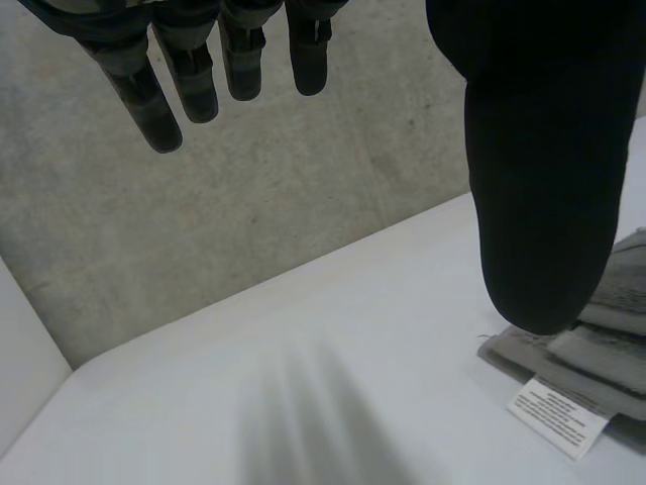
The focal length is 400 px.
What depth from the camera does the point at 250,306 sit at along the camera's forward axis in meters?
0.575

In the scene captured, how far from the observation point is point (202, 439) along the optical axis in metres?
0.319

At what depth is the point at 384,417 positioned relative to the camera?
0.263m

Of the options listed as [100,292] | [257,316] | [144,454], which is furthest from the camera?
[100,292]

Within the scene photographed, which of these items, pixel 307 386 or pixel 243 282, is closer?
pixel 307 386

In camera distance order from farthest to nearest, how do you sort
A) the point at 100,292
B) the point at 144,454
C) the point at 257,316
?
the point at 100,292
the point at 257,316
the point at 144,454

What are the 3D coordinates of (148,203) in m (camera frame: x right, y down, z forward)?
(-0.272, -0.066, 0.613)

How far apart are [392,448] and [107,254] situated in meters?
0.546

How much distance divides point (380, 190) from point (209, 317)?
350mm

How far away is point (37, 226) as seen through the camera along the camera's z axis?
58.8cm

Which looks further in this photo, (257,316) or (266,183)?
(266,183)

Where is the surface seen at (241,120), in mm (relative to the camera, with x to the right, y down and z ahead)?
(-129, -196, 619)

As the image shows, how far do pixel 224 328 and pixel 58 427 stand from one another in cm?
21.1

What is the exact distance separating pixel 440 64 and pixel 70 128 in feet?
1.941

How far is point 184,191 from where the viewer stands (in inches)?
24.43

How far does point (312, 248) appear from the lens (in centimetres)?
68.0

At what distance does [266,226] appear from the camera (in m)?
0.658

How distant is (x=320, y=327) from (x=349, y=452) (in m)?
0.183

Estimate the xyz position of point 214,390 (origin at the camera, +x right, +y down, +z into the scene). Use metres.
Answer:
(-0.107, 0.141, 0.385)

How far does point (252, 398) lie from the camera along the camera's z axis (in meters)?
0.346

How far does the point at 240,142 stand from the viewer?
0.624 metres

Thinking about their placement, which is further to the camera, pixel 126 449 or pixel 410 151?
pixel 410 151

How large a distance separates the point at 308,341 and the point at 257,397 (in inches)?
3.29
